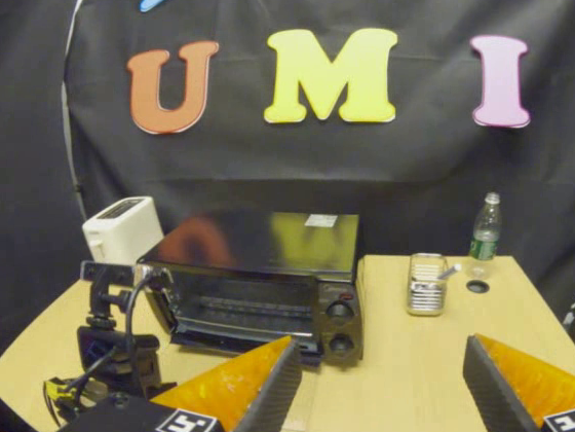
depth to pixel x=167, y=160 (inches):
36.1
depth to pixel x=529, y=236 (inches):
31.7
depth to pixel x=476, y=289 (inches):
23.0
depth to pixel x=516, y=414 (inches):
2.4
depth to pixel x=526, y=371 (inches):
3.3
